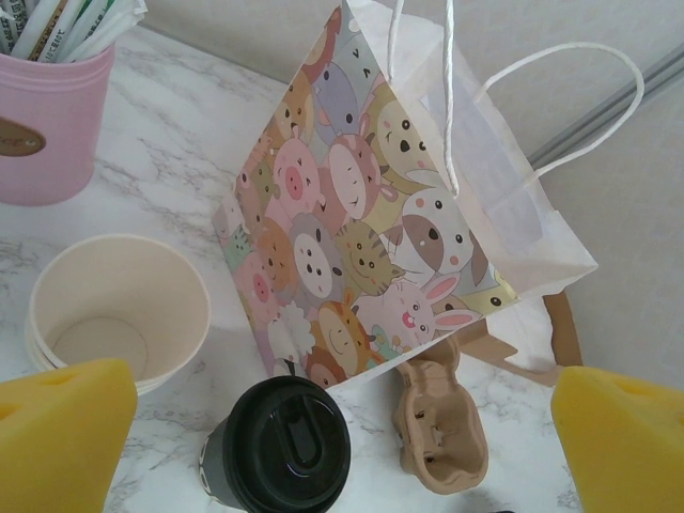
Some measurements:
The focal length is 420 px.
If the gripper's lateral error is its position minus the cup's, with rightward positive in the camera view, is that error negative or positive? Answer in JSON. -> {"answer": "positive"}
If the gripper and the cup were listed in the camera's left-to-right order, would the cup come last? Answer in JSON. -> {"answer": "no"}
